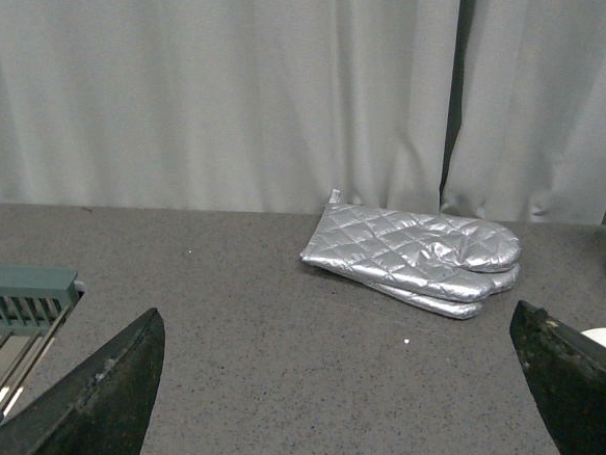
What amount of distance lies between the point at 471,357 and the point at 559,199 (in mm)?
362

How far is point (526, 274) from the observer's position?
21.84 inches

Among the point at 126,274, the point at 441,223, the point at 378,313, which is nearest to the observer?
the point at 378,313

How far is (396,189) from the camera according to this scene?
0.635 metres

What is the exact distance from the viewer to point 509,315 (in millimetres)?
487

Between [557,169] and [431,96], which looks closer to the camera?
[431,96]

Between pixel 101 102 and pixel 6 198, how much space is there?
0.829 feet

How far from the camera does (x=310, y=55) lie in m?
0.538

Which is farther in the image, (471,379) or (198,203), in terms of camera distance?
(198,203)

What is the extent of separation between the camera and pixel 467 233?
1.821 ft

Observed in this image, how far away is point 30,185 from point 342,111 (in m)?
0.499

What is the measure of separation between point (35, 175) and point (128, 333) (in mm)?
677

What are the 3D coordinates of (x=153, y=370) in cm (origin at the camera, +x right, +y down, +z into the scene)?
(-3.3, 3.1, 8.9)

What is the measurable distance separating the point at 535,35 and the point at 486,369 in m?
0.426

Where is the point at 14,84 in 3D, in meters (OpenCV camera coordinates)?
(-0.396, -0.196, 0.562)

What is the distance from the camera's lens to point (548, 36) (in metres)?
0.546

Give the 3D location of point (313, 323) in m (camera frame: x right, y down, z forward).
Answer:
(0.011, 0.107, 0.457)

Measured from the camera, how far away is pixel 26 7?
51.4 centimetres

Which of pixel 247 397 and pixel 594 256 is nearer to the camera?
pixel 247 397

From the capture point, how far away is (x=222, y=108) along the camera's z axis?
1.888 ft

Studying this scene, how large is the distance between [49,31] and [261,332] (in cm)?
46.7

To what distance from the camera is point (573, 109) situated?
580mm

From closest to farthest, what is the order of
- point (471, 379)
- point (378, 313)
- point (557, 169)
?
point (471, 379)
point (378, 313)
point (557, 169)
